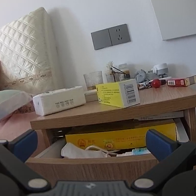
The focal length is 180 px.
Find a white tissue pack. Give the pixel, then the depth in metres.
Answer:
(59, 101), 0.500 metres

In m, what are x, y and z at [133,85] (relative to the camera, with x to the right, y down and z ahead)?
(0.073, -0.025, 0.365)

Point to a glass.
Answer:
[93,81]

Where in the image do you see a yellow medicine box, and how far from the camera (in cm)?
[117,93], 36.9 cm

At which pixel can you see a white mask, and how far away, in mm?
(81, 150), 421 mm

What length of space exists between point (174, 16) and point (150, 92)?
434 mm

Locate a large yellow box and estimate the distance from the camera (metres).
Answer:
[120, 138], 0.430 metres

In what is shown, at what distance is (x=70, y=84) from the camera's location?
90.1cm

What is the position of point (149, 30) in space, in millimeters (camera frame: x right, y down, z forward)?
(236, -302, 757)

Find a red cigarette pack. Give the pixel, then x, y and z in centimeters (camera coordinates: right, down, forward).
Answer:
(182,81), at (22.8, -4.2, 45.0)

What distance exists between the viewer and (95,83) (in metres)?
0.75

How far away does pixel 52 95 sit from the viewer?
489 millimetres

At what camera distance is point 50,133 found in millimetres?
482

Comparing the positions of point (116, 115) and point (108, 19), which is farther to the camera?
point (108, 19)

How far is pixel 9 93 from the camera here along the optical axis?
59.7cm

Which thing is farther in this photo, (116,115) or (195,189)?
(116,115)

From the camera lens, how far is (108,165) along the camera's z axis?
8.02 inches

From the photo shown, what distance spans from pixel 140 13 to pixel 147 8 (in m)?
0.04

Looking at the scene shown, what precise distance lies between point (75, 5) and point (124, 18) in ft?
0.87

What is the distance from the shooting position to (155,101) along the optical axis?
354 millimetres

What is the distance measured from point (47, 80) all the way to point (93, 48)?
267 mm

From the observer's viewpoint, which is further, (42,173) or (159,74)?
(159,74)

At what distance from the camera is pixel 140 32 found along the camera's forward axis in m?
0.77
